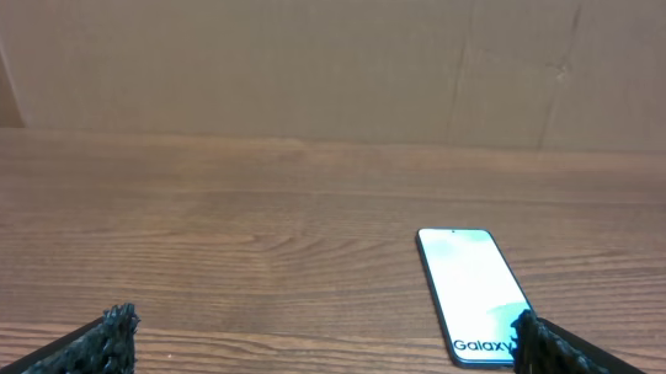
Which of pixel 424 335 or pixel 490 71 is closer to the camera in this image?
pixel 424 335

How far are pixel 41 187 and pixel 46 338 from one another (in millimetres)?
255

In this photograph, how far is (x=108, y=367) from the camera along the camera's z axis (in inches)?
3.32

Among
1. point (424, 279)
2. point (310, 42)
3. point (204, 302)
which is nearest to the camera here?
point (204, 302)

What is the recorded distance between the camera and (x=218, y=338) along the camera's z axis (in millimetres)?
291

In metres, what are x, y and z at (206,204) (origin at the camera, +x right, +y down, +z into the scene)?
(-0.142, 0.020, 0.448)

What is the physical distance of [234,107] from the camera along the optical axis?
0.604 metres

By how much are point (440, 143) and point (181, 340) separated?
470 millimetres

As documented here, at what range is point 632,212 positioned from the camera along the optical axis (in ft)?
1.530

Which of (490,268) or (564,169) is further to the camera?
(564,169)

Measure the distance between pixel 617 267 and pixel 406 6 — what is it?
393 millimetres

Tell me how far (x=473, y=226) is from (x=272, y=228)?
0.213 meters

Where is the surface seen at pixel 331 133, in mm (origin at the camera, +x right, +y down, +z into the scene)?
(-2, -82, 620)

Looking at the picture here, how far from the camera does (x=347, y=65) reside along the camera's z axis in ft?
1.876

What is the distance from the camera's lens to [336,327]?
0.303m

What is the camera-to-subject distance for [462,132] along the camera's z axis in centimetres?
61.5

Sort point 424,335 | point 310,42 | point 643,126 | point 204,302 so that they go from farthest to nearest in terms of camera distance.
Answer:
point 643,126, point 310,42, point 204,302, point 424,335

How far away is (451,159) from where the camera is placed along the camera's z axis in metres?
0.575

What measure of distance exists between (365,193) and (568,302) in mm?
235

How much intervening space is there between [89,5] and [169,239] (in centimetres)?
37.6

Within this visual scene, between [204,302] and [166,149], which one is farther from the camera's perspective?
[166,149]

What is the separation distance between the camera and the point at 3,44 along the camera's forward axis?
1.865 ft

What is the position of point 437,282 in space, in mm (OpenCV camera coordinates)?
(89, 81, 340)
